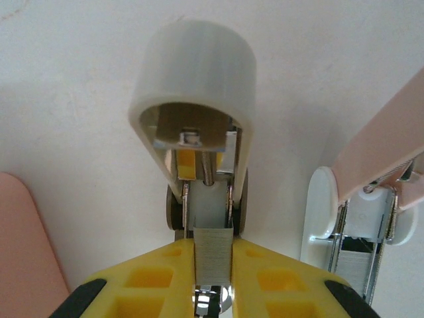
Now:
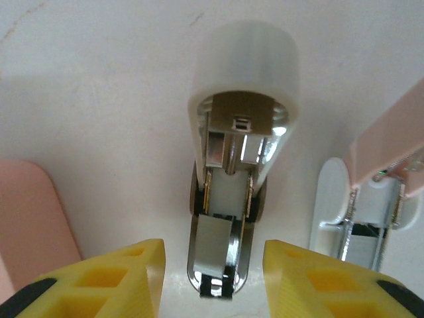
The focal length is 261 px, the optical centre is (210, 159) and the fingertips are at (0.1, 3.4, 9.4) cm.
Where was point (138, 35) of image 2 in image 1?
[116, 39]
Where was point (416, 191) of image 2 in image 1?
[411, 203]
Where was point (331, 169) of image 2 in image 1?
[319, 179]
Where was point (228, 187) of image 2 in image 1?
[208, 198]
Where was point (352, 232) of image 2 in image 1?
[343, 247]
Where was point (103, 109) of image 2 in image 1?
[81, 117]
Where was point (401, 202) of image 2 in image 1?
[394, 215]
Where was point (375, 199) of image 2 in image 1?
[367, 212]
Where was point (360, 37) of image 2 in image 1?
[349, 37]
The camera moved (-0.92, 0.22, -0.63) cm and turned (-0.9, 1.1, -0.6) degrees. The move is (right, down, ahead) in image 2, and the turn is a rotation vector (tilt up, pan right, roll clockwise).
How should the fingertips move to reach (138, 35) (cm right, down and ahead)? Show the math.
Match in image 1: (116, 39)
Lens distortion: small
Corrected for the turn = (116, 39) rotated by (0.9, -1.1, 0.6) degrees = (111, 32)
Disparity in x = 111 − 138 = -27 px
Pixels from centre = 111 − 210 = -99 px
Depth = (focal length × move right − pixels from centre × move ahead) ÷ disparity = (261 × (-0.92) − (-99) × (-0.63)) ÷ (-27) = (-240.12 − 62.37) ÷ (-27) = -302.49 ÷ (-27) = 11.2 cm
Right of the camera = (x − centre x) × depth ÷ focal length = (138 − 210) × 11.2 ÷ 261 = -3.1 cm
Down from the camera = (y − centre y) × depth ÷ focal length = (35 − 159) × 11.2 ÷ 261 = -5.3 cm
Offset = (right, down, depth) − fingertips = (-3.1, -5.3, 11.2) − (0.1, 3.4, 9.4) = (-3.2, -8.7, 1.8) cm
Between the fingers? no
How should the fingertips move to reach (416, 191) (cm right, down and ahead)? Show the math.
Match in image 1: (411, 203)
Lens distortion: small
Corrected for the turn = (411, 203) rotated by (0.9, -1.1, 0.6) degrees = (402, 200)
Disparity in x = 402 − 416 = -14 px
Pixels from centre = 402 − 210 = 192 px
Depth = (focal length × move right − pixels from centre × move ahead) ÷ disparity = (261 × (-0.92) − 192 × (-0.63)) ÷ (-14) = (-240.12 − (-120.96)) ÷ (-14) = -119.16 ÷ (-14) = 8.5 cm
Right of the camera = (x − centre x) × depth ÷ focal length = (416 − 210) × 8.5 ÷ 261 = 6.7 cm
Down from the camera = (y − centre y) × depth ÷ focal length = (191 − 159) × 8.5 ÷ 261 = 1.0 cm
Offset = (right, down, depth) − fingertips = (6.7, 1.0, 8.5) − (0.1, 3.4, 9.4) = (6.6, -2.4, -0.9) cm
Between the fingers? no
